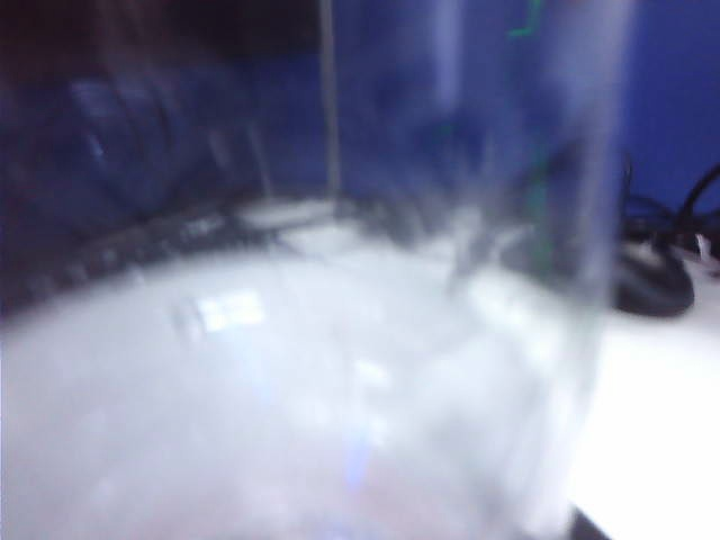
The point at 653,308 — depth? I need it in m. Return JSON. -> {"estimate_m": 0.284}
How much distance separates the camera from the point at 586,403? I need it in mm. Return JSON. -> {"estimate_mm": 229}
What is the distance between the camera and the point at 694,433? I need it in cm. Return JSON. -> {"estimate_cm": 21.1}
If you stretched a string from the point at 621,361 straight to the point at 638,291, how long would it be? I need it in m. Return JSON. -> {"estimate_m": 0.049}
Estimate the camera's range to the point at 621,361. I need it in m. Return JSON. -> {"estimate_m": 0.255}
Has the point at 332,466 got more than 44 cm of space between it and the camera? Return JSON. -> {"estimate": false}
